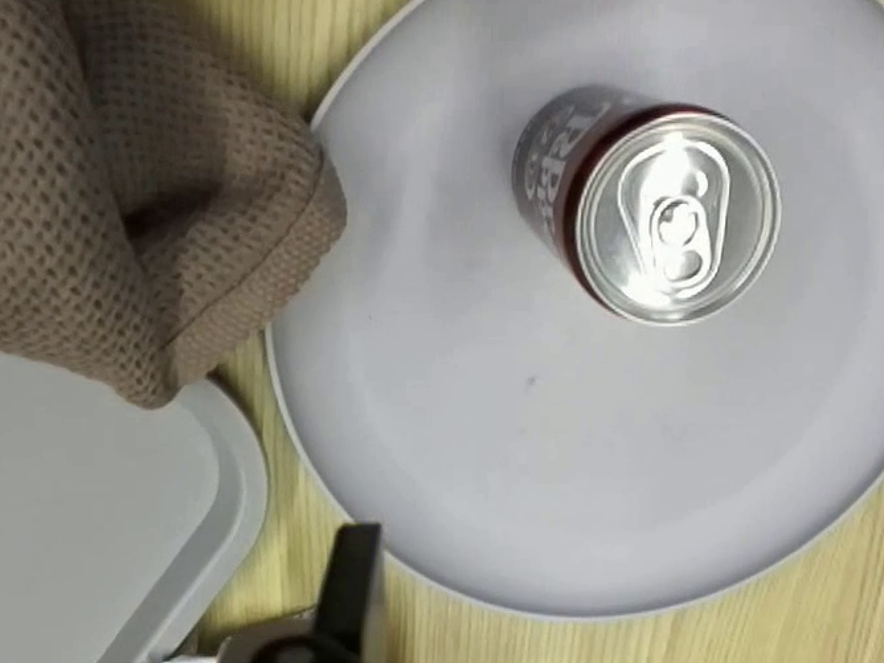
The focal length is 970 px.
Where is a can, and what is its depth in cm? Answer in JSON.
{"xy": [645, 183], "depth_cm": 24.4}
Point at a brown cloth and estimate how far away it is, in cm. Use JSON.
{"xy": [62, 199], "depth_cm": 24.9}
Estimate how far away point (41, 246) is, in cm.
25.3
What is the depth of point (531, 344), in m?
0.369
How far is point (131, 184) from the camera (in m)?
0.289
